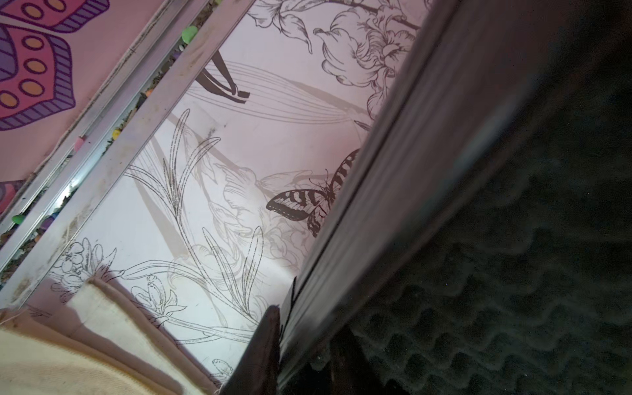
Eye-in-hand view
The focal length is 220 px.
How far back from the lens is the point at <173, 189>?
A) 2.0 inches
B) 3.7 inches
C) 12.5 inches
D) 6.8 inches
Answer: D
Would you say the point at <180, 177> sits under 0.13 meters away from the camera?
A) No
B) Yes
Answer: A
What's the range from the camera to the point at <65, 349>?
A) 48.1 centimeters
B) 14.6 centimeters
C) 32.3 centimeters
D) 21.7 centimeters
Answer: B
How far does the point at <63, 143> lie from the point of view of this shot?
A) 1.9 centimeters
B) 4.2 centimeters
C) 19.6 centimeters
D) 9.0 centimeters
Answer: C
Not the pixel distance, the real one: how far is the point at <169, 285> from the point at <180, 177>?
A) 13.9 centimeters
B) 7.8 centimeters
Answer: B
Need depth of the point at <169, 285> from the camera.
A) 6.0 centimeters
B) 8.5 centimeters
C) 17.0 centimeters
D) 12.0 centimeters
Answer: C
